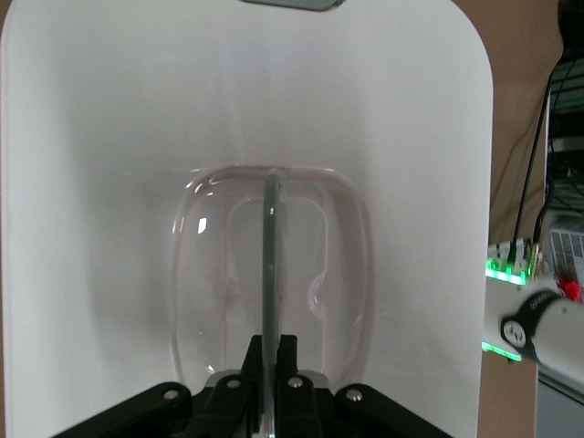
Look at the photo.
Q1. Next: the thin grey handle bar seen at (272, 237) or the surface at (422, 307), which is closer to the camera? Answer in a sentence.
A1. It looks like the thin grey handle bar seen at (272, 237) is nearer.

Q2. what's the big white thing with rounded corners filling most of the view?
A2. a white plastic bin

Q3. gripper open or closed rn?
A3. Nearly closed

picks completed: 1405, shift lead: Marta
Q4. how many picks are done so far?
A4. 1405 picks have been completed.

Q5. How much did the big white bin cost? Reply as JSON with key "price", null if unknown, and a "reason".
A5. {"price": null, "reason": "can't tell the price from a photo"}

